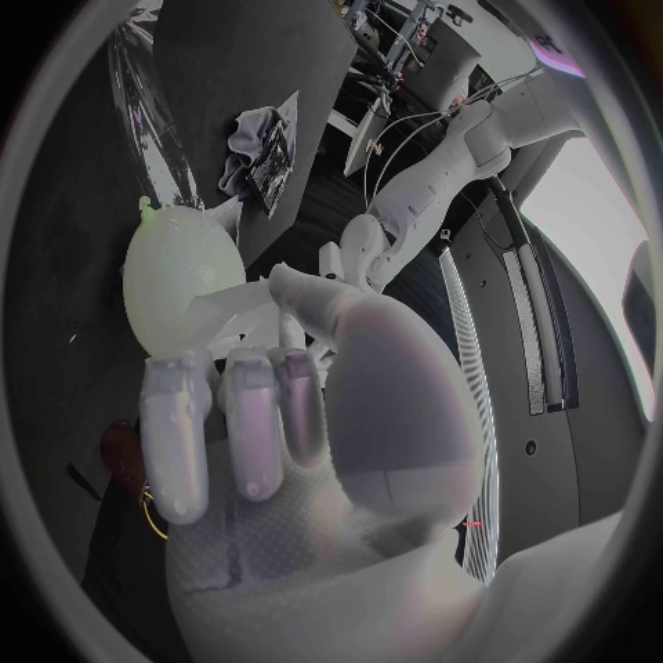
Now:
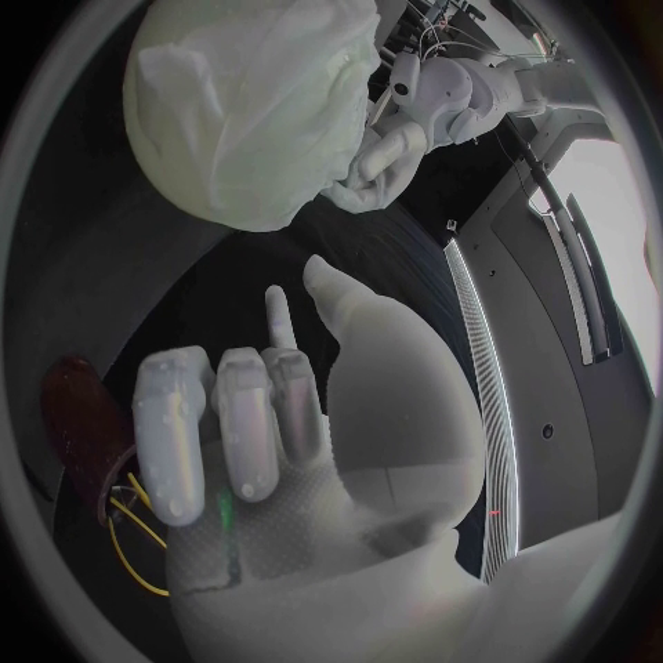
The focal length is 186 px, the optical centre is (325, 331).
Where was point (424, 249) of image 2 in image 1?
[415, 262]
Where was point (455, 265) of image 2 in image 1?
[448, 274]
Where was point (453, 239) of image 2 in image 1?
[447, 248]
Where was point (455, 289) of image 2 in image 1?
[447, 299]
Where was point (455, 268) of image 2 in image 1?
[448, 277]
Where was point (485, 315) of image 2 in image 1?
[475, 327]
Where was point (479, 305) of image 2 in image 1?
[470, 317]
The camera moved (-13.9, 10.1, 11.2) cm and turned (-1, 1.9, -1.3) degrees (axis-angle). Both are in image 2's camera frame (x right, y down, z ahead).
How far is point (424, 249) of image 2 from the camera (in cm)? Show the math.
Match in image 1: (415, 262)
Lens distortion: too large to triangulate
Depth ~ 192.6 cm
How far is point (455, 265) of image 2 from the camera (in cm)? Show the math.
Match in image 1: (448, 274)
Lens distortion: too large to triangulate
Depth ~ 217.6 cm
